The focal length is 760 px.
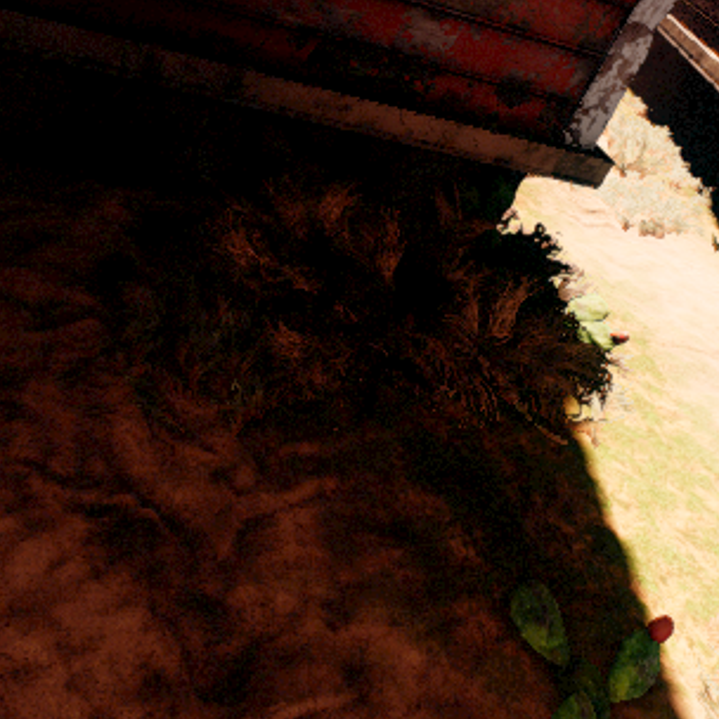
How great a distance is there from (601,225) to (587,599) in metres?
2.82

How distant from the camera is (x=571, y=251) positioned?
4.25 metres

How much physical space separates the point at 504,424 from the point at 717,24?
17.8ft

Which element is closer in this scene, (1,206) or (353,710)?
(353,710)

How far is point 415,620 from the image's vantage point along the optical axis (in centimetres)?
208

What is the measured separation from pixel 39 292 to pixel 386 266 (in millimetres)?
1185

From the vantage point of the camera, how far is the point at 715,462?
318 cm

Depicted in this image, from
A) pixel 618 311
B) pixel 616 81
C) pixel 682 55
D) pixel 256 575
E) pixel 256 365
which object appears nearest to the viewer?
pixel 256 575

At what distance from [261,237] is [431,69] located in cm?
101

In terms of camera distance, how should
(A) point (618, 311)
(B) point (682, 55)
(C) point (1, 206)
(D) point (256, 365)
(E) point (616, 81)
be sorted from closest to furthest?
(D) point (256, 365), (C) point (1, 206), (E) point (616, 81), (A) point (618, 311), (B) point (682, 55)

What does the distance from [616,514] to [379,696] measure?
1.19 meters

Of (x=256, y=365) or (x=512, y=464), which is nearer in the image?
(x=256, y=365)

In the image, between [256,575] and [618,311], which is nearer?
[256,575]

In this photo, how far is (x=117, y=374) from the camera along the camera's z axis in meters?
2.31

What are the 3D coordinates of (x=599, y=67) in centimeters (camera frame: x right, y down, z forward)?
(97, -121, 309)

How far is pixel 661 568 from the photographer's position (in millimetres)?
2631

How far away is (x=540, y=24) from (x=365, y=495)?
6.34 feet

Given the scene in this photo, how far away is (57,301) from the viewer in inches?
95.2

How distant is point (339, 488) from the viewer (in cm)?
234

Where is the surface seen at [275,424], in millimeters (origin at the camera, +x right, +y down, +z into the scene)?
(-270, 186, 2381)

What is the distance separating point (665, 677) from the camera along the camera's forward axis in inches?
91.3

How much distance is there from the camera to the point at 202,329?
2.43 meters

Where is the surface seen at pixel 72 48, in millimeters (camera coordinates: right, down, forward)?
(-1024, -1107, 2458)
